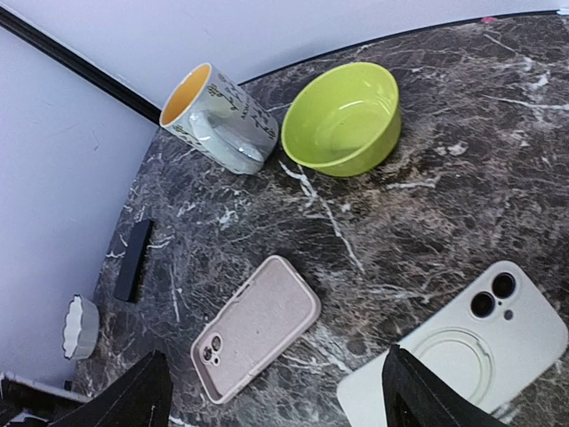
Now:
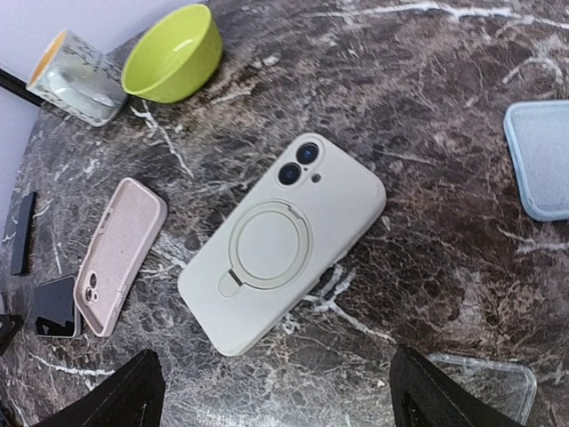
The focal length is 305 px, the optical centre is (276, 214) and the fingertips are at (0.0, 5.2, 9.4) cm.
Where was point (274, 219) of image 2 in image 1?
[460, 350]
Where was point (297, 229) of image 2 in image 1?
[481, 364]
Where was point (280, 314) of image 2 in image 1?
out of view
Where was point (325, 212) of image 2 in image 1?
[512, 353]
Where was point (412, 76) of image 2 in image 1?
out of view
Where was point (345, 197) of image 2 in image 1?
[533, 340]
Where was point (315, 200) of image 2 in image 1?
[504, 339]
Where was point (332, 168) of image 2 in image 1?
[525, 308]
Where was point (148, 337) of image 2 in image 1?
[283, 423]
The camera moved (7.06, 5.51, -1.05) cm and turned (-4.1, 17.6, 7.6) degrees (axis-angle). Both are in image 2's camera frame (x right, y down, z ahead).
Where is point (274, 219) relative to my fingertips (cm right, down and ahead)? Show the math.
Match in image 1: (460, 350)
Lens distortion: too large to triangulate
Depth by eye ≈ 19.3 cm
Right of the camera = (x - centre x) * depth / focal length = (274 - 276) * 19.3 / 305 = -0.1 cm
Down from the camera = (y - centre y) * depth / focal length = (219 - 214) * 19.3 / 305 = 0.3 cm
From the fingertips = (right, down, depth) - fingertips = (-0.1, 0.3, 19.3) - (0.0, 5.2, 9.4) = (-0.1, -4.9, 9.9) cm
Between the fingers? no
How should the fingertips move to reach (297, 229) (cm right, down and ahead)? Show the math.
Match in image 1: (481, 364)
Lens distortion: too large to triangulate
Depth by eye ≈ 18.5 cm
Right of the camera = (x - centre x) * depth / focal length = (297 - 276) * 18.5 / 305 = 1.3 cm
Down from the camera = (y - centre y) * depth / focal length = (229 - 214) * 18.5 / 305 = 0.9 cm
From the fingertips = (right, down, depth) - fingertips = (1.3, 0.9, 18.5) - (0.0, 5.2, 9.4) = (1.3, -4.3, 9.1) cm
Between the fingers? no
